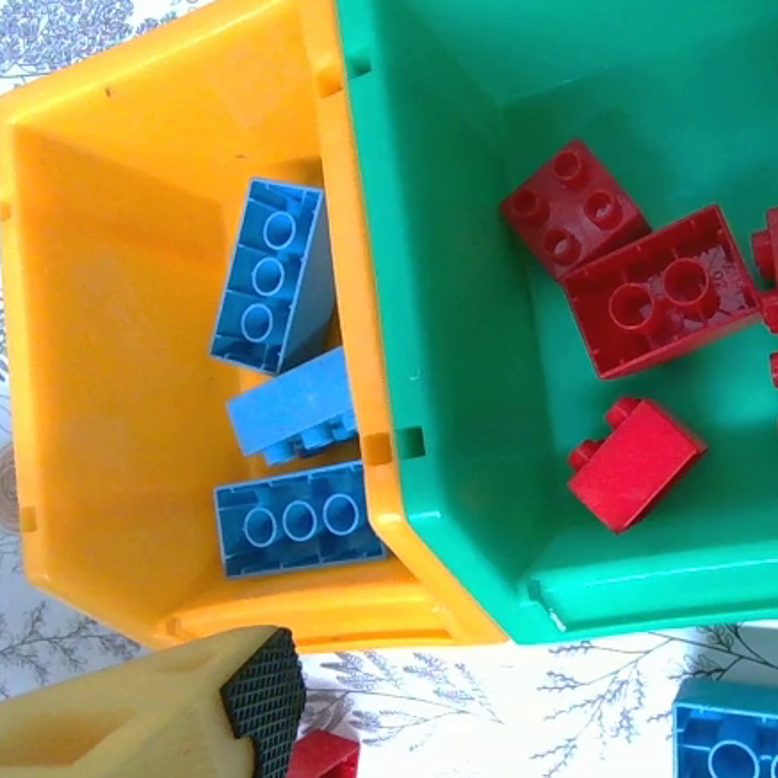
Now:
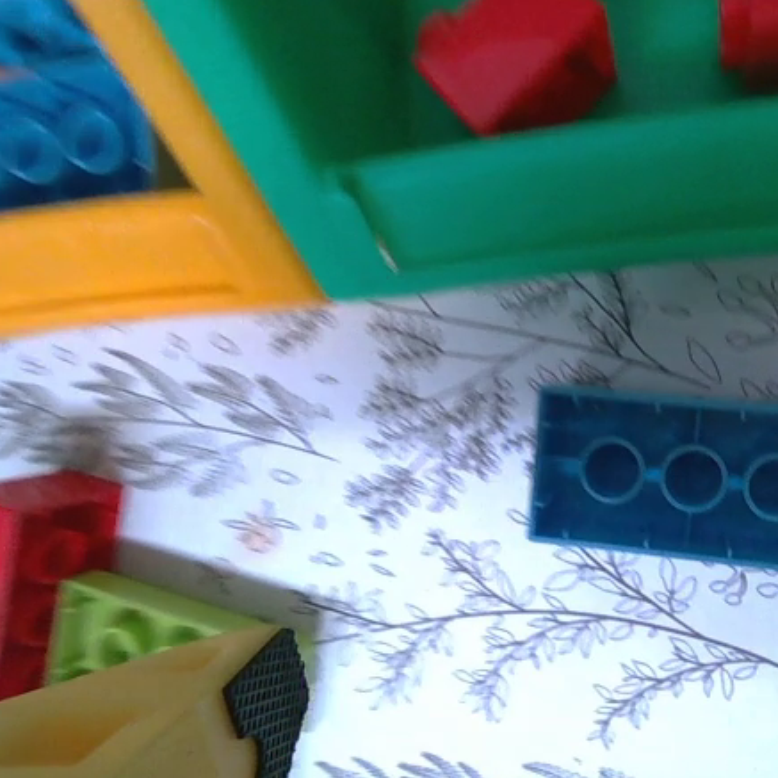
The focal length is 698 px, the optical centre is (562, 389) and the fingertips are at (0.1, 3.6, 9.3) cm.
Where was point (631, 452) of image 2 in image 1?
[748, 753]
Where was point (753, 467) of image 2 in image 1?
out of view
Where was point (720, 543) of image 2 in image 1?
out of view
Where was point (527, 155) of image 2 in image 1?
[654, 571]
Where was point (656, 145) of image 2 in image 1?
[743, 564]
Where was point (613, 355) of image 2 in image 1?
[726, 651]
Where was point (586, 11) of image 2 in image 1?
[686, 451]
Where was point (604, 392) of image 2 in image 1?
[724, 704]
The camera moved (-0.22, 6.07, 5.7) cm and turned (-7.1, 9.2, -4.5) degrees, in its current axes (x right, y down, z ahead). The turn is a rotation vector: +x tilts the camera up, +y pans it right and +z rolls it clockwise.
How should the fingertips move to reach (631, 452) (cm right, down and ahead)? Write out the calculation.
In image 1: (748, 753)
Lens distortion: small
Corrected for the turn = (748, 753) rotated by (7.1, -9.2, 4.5) degrees = (602, 650)
Disparity in y = 650 - 452 = 198 px
Pixels from centre = 650 - 389 = 261 px
Depth = (focal length * move down - pixels from centre * move ahead) / disparity = (698 * 6.07 - 261 * 5.7) / 198 = (4236.86 - 1487.7) / 198 = 2749.16 / 198 = 13.9 cm
Right of the camera = (x - centre x) * depth / focal length = (631 - 562) * 13.9 / 698 = 1.4 cm
Down from the camera = (y - centre y) * depth / focal length = (452 - 389) * 13.9 / 698 = 1.3 cm
Offset = (right, down, depth) - fingertips = (1.4, 1.3, 13.9) - (0.1, 3.6, 9.3) = (1.3, -2.3, 4.6) cm
Would the fingertips close on that exact spot? no
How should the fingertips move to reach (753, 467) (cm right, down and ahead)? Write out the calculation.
In image 1: out of view, so can't triangulate
Depth by eye: about 13.3 cm
Right of the camera = (x - centre x) * depth / focal length = (753 - 562) * 13.3 / 698 = 3.6 cm
Down from the camera = (y - centre y) * depth / focal length = (467 - 389) * 13.3 / 698 = 1.5 cm
Offset = (right, down, depth) - fingertips = (3.6, 1.5, 13.3) - (0.1, 3.6, 9.3) = (3.5, -2.1, 4.0) cm
Would the fingertips close on that exact spot? no
